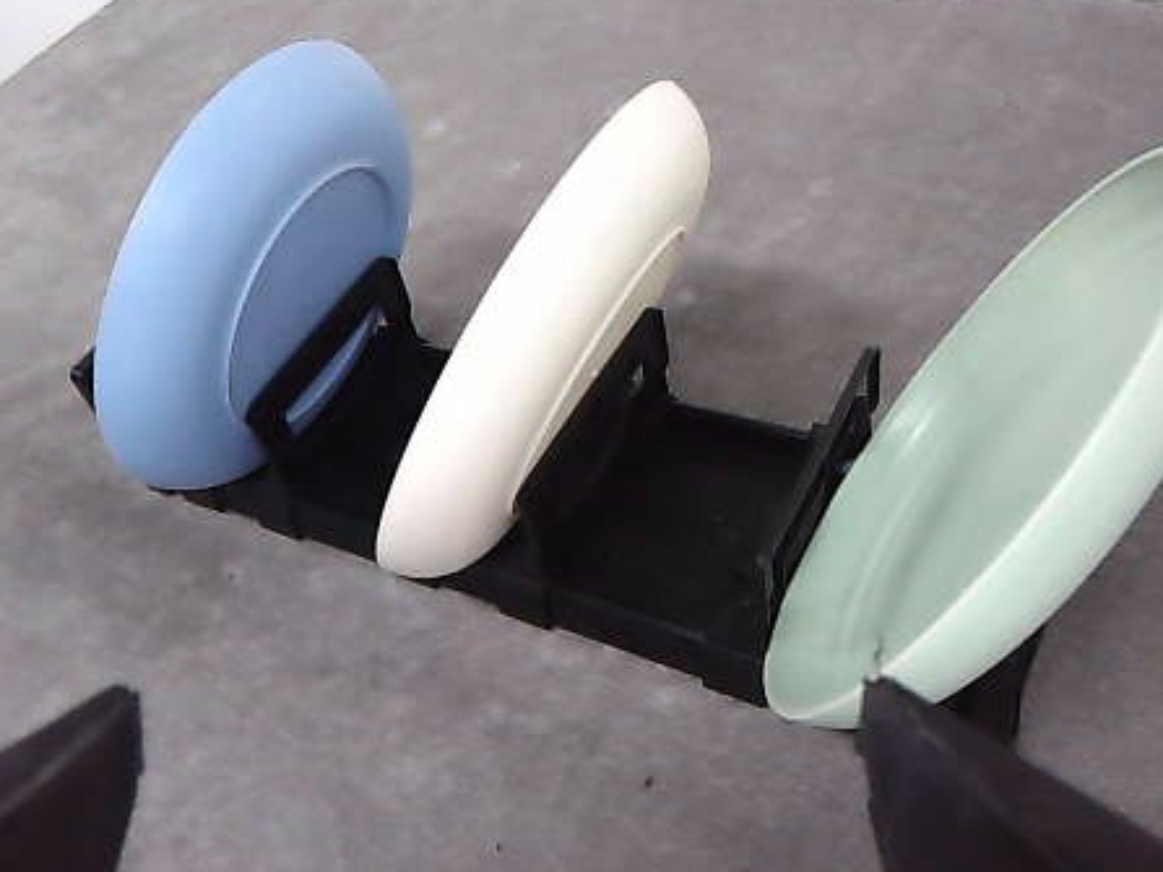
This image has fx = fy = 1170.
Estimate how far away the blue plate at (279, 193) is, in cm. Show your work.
True size ≈ 18.3 cm
Opposite edges: (118, 458), (370, 70)
Size in the image = √((370 − 118)² + (458 − 70)²) = 463 px
Distance = focal length × true size / size in the image = 1170 × 18.3 / 463 = 46.2 cm
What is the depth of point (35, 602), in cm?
54.0
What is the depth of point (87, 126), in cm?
85.4
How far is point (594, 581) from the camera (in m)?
0.460
